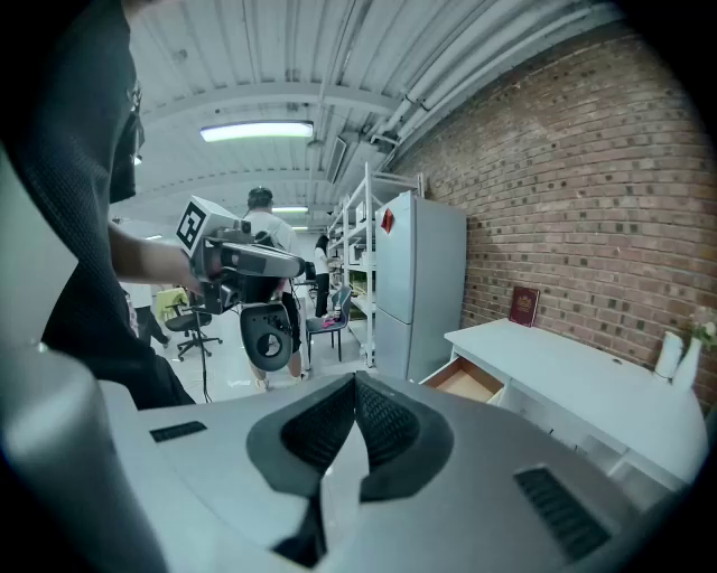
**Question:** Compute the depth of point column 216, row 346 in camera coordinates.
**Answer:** ~174.2 cm

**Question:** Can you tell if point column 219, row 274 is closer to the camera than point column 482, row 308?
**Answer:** Yes

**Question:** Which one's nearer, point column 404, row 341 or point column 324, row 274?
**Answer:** Point column 404, row 341

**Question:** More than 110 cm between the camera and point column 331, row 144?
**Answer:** Yes

